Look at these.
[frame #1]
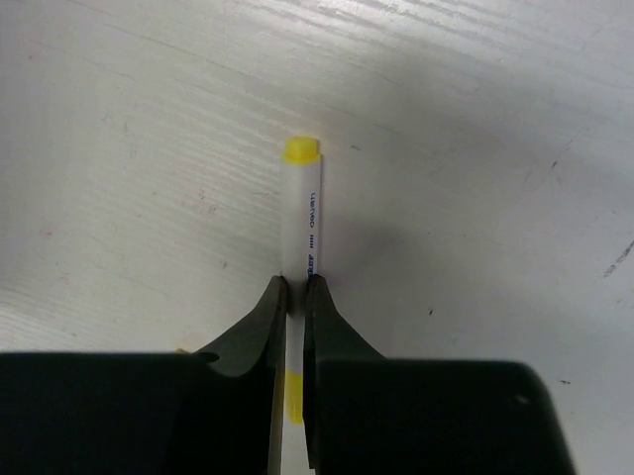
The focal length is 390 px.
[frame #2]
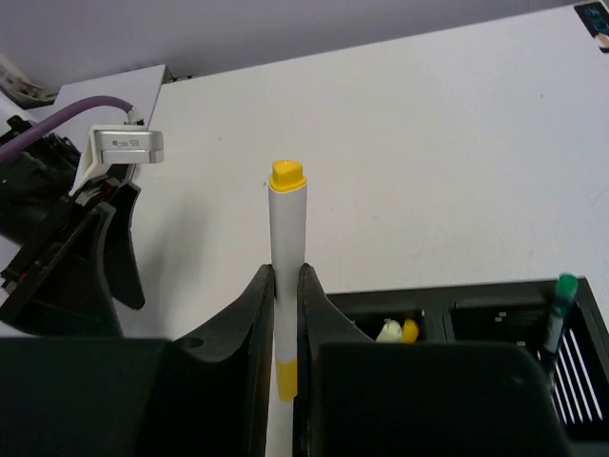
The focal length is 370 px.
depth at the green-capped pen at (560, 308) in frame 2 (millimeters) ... 219
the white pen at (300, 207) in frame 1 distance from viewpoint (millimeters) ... 134
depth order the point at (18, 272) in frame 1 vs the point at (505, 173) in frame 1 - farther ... point at (18, 272) in frame 1
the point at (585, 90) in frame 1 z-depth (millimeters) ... 111
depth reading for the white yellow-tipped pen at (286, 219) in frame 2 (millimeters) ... 133
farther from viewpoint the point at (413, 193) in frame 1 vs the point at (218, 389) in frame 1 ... point at (413, 193) in frame 1
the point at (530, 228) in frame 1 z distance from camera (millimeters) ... 130
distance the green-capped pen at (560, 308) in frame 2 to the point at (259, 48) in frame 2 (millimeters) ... 616
